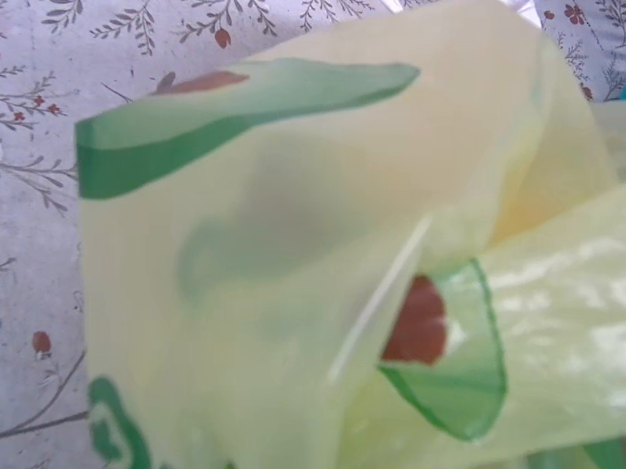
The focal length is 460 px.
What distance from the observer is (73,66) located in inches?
7.18

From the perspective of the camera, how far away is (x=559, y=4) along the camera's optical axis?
12.19 inches

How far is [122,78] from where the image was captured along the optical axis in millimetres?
188

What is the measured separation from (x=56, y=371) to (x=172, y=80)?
12.0 cm

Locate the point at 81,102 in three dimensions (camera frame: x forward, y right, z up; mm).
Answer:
(179, -98, 52)

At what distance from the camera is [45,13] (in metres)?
0.184

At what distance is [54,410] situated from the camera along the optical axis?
150 mm

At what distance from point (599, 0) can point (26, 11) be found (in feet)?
1.172

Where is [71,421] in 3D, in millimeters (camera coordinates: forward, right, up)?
(151, -82, -59)

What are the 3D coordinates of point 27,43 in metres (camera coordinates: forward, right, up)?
(0.178, -0.121, 0.076)

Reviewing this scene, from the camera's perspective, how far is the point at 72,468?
14.8 cm

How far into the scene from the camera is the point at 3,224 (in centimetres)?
15.8

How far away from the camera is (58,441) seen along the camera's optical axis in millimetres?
148

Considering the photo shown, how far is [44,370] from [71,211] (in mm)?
55

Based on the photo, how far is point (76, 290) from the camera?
16.1cm
